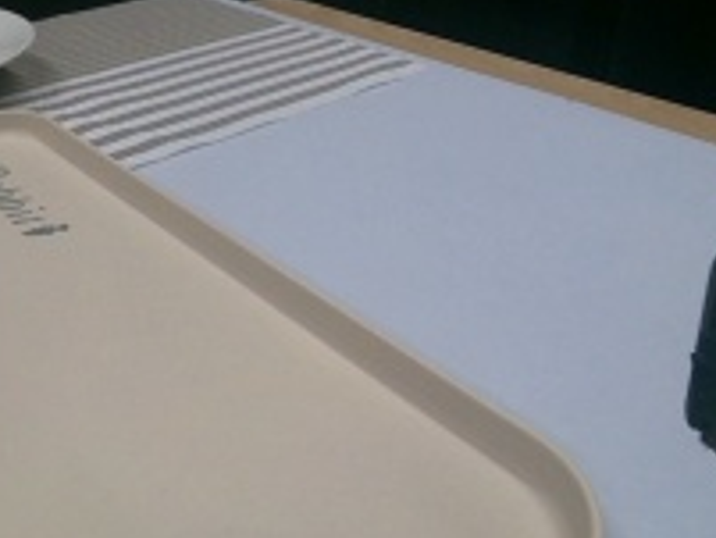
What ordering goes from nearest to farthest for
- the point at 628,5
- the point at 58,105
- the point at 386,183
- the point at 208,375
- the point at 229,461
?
the point at 229,461 → the point at 208,375 → the point at 386,183 → the point at 58,105 → the point at 628,5

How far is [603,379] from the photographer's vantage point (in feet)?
0.916

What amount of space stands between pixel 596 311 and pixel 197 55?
1.181 ft

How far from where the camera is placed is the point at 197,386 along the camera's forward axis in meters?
0.256

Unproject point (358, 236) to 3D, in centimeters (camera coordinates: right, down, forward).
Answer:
(-0.1, -1.5, 35.0)

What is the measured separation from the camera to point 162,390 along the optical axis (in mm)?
254

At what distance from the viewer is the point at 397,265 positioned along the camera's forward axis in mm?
333

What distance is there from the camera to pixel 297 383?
25.9 cm

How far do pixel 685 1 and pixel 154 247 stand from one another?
1244 mm

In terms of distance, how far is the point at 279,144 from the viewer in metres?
0.428

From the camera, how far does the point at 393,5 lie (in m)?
1.496

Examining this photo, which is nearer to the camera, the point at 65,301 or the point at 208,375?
the point at 208,375

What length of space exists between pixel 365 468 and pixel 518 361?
0.263ft

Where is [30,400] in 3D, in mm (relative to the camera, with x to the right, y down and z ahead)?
(-108, 44, 246)

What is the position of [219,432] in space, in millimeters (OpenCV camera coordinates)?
(-43, 51, 239)

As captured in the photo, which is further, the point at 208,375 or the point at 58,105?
the point at 58,105

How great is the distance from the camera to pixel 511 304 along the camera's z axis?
0.313 m

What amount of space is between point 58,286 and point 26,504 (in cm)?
10.9

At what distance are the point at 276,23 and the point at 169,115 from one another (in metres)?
0.206

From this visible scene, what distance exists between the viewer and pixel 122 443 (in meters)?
0.233

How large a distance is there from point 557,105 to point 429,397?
0.983ft

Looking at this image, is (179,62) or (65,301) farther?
(179,62)

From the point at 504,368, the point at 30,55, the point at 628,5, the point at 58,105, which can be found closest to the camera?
the point at 504,368
